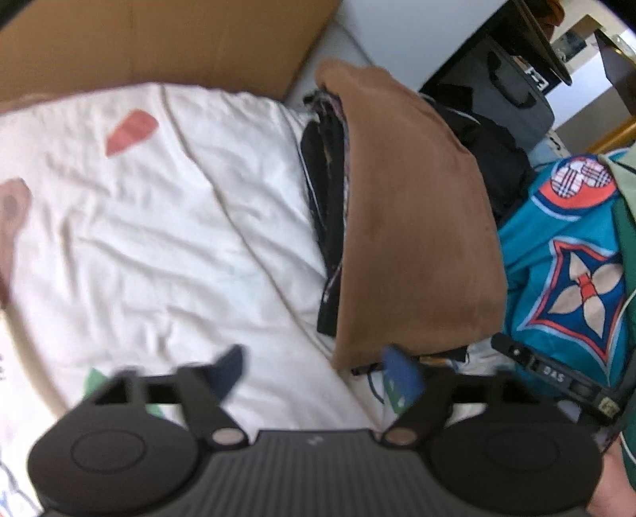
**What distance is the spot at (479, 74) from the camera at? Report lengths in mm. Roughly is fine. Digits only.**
466

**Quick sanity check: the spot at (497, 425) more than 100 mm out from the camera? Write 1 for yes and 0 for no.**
0

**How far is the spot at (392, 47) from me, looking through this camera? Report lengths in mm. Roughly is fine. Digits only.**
311

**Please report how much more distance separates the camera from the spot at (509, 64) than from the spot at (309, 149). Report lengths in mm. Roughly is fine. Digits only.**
109

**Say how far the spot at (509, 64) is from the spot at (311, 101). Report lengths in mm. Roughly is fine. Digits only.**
561

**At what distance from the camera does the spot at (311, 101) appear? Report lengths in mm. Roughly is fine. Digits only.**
303

